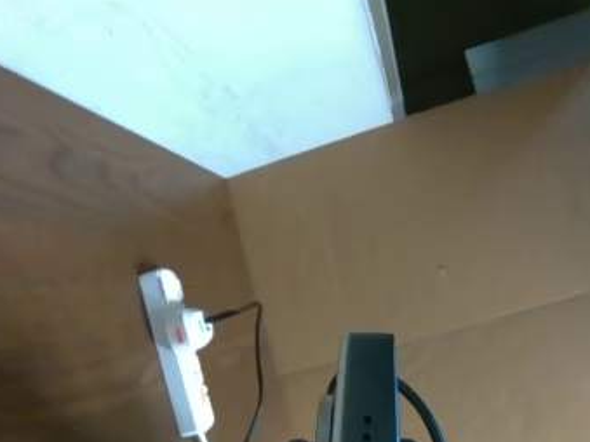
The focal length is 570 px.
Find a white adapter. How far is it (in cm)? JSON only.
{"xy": [180, 328], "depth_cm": 66.5}
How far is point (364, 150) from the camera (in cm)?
107.2
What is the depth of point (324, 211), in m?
1.082
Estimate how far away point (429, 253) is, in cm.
104.3
